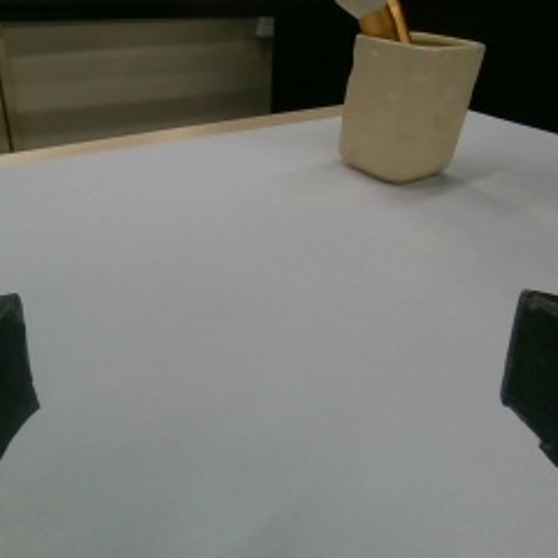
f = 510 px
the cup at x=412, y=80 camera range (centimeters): 38.0
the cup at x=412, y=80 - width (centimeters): 9.7
